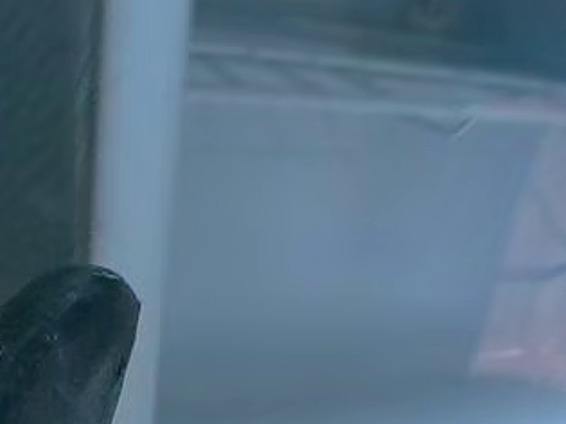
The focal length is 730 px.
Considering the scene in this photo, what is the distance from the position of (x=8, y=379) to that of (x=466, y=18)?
48.6cm

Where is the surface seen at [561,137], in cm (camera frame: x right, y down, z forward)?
(15.7, -4.2, 40.9)

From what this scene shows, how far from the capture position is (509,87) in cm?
37.8

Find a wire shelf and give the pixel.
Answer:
(448,88)

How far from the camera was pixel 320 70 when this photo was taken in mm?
342

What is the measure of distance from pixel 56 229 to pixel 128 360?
0.024 meters

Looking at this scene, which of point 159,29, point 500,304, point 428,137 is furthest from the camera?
point 500,304

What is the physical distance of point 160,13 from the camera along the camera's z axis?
0.359 ft

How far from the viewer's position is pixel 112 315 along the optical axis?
0.320 feet

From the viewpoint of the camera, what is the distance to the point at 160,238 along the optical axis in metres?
0.123

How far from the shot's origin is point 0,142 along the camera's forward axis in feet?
0.362

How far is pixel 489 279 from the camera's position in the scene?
432 mm

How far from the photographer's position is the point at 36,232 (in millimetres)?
115

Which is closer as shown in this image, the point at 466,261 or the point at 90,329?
the point at 90,329

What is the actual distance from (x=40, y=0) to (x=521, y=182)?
35.4cm

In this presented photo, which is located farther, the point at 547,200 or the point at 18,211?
the point at 547,200

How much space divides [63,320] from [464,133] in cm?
33.3

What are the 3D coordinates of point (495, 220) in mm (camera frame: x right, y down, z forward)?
(122, 5, 417)
